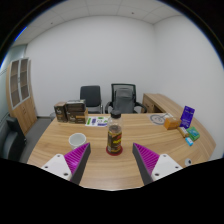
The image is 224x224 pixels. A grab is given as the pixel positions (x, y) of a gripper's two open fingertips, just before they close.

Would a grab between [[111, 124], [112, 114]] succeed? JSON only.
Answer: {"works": true}

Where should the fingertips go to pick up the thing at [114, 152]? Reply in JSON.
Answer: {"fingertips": [[106, 118], [124, 118]]}

